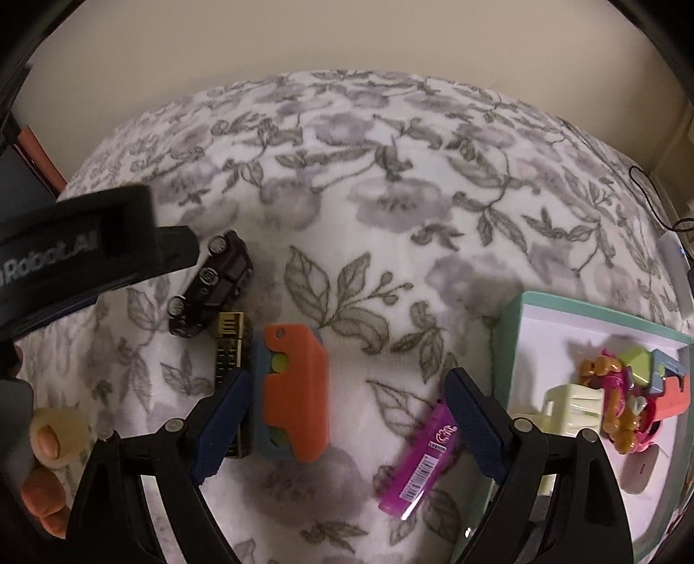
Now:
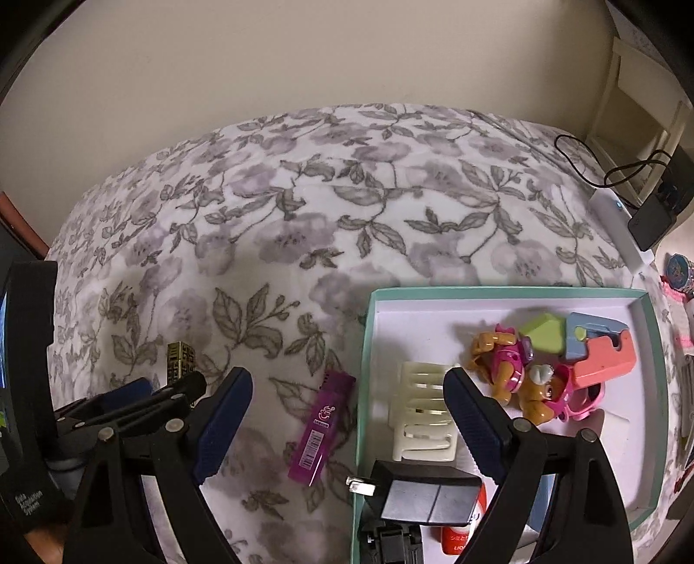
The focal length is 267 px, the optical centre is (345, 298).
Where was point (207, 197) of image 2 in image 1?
[279, 135]
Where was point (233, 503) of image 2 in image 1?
[288, 532]
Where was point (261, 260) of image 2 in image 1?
[359, 222]
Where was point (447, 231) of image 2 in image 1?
[559, 238]
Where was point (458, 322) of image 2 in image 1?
[572, 339]
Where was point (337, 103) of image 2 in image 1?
[428, 73]
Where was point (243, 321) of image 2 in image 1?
[332, 297]
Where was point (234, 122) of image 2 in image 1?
[306, 69]
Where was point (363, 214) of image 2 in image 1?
[480, 196]
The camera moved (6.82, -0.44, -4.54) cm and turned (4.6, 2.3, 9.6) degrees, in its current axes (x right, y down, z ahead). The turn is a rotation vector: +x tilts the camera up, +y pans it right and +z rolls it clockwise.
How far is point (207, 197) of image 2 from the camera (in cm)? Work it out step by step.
Same point in image 1: (279, 135)
Lens distortion: too large to triangulate
Estimated depth ≈ 28.0 cm
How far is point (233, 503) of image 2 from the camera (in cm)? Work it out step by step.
Same point in image 1: (288, 532)
Lens distortion: too large to triangulate
Estimated depth ≈ 13.7 cm
